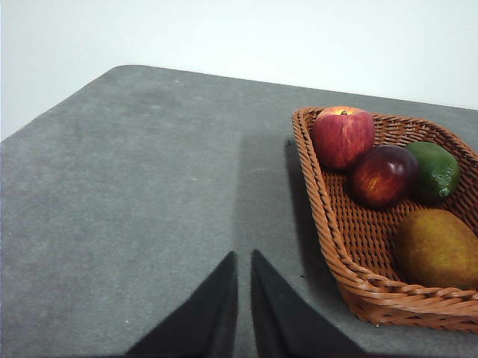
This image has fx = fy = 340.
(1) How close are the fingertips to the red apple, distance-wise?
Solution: approx. 27.2 centimeters
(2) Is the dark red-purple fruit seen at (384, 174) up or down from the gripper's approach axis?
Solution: down
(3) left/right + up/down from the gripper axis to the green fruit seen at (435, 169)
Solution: right by 18.8 centimeters, then down by 3.9 centimeters
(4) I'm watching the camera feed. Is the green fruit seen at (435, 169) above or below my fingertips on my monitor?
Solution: above
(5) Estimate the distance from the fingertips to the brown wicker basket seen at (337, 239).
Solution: approx. 11.8 centimeters
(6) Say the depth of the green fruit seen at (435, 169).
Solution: approx. 33.9 centimeters
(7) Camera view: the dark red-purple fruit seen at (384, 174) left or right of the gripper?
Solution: right
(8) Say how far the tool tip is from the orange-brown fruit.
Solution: approx. 19.0 centimeters
